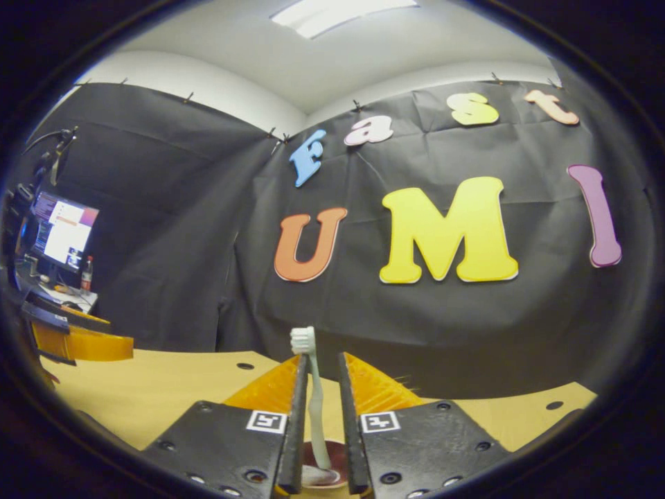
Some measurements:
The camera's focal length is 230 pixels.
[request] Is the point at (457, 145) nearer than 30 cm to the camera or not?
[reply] Nope.
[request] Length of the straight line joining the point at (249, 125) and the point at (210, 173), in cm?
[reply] 55.7 cm.
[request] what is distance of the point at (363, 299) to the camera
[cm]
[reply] 57.0 cm.
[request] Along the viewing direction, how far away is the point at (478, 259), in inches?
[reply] 17.1 in.
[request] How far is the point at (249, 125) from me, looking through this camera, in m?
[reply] 1.240 m.
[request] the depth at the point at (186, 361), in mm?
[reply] 487 mm.
